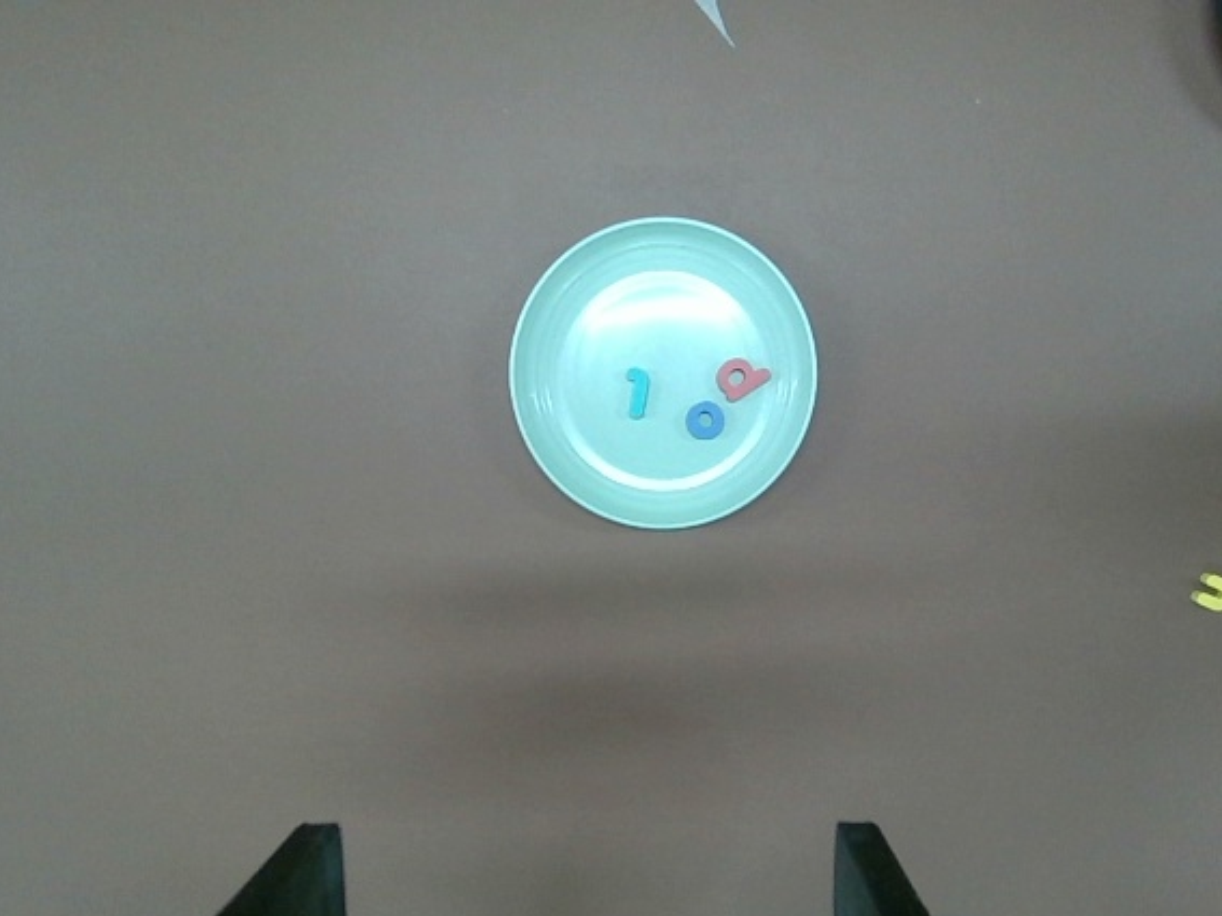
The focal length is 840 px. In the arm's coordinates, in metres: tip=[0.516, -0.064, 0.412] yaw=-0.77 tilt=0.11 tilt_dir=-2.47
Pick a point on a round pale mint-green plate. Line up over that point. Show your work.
Round pale mint-green plate: at (634, 317)
Where the gripper would land: (637, 498)
Error right in the image ≈ -0.001 m
Error up in the image ≈ 0.119 m
Image right, in the arm's axes = (cos(yaw), sin(yaw)) = (cos(-0.77), sin(-0.77)) = (0.718, -0.696)
Image up, in the arm's axes = (-sin(yaw), cos(yaw)) = (0.696, 0.718)
Move = error right × image right + error up × image up = -0.001 × (0.718, -0.696) + 0.119 × (0.696, 0.718) = (0.082, 0.086) m
Goal = tip + move = (0.516, -0.064) + (0.082, 0.086) = (0.598, 0.022) m
Length of the move = √(0.082² + 0.086²) = 0.119 m
Lined up to begin with (within 0.02 m)? 0.119 ≥ 0.02, so no
